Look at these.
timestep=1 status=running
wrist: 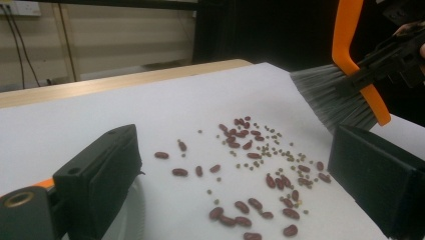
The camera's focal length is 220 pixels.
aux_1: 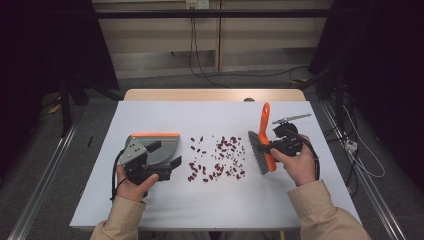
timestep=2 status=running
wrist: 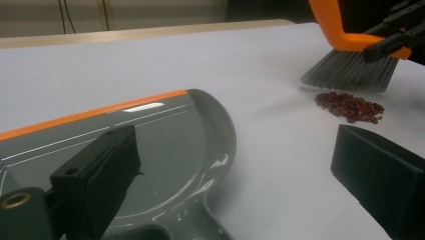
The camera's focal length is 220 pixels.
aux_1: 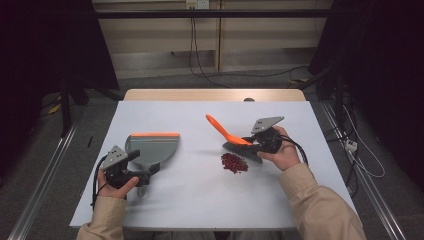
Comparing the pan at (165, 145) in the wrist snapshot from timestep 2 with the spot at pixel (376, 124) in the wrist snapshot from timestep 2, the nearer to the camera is the pan at (165, 145) in the wrist snapshot from timestep 2.
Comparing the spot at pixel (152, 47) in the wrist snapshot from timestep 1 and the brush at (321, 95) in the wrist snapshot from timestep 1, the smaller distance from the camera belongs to the brush at (321, 95) in the wrist snapshot from timestep 1.
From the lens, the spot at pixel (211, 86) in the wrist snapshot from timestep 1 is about 18.4 inches away.
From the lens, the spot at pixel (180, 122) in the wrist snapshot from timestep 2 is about 8.8 inches away.
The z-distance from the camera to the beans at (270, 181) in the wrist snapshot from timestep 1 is 10.1 inches.
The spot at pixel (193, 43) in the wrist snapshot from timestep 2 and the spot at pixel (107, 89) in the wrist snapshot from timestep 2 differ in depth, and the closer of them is the spot at pixel (107, 89) in the wrist snapshot from timestep 2.
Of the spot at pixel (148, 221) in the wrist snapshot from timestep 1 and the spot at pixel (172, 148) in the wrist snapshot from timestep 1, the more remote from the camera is the spot at pixel (172, 148) in the wrist snapshot from timestep 1.
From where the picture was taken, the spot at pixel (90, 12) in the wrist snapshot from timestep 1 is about 47.9 inches away.
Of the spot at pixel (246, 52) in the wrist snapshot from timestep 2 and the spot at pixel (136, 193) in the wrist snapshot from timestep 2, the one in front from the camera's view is the spot at pixel (136, 193) in the wrist snapshot from timestep 2.
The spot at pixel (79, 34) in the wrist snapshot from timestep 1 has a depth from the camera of 48.4 inches.
